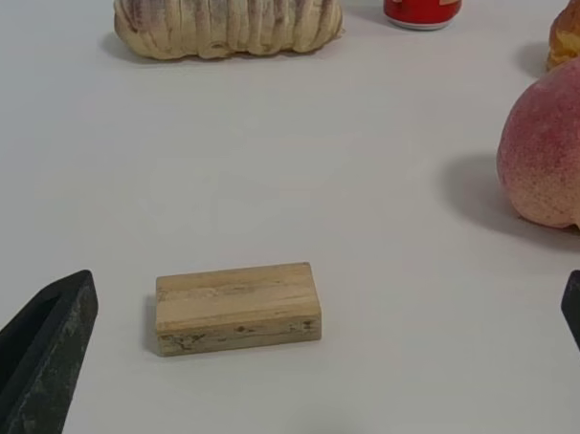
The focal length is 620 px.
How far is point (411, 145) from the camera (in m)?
0.334
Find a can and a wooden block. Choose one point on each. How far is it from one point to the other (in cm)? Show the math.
Can: pixel (413, 3), depth ≈ 43.3 cm
Wooden block: pixel (230, 309), depth ≈ 22.9 cm
Gap in the image plane ≈ 24.0 cm
Depth gap = 43.3 - 22.9 = 20.4 cm
Straight-line distance = √(gap in the image plane² + depth gap²) = √(24.0² + 20.4²) = 31.5 cm
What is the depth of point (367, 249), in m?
0.276
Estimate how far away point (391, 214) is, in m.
0.292
